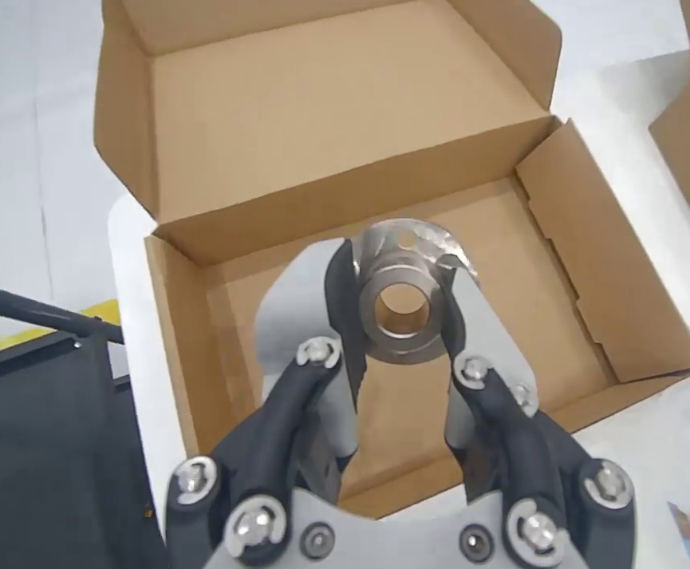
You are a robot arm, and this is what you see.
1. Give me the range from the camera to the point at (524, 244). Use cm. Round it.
roughly 32 cm
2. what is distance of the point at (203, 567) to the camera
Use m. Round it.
roughly 0.06 m
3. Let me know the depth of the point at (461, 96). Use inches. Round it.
roughly 12 in
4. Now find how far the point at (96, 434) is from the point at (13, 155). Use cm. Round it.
roughly 90 cm
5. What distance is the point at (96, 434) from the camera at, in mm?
roughly 473 mm
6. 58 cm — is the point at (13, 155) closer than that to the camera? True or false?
false
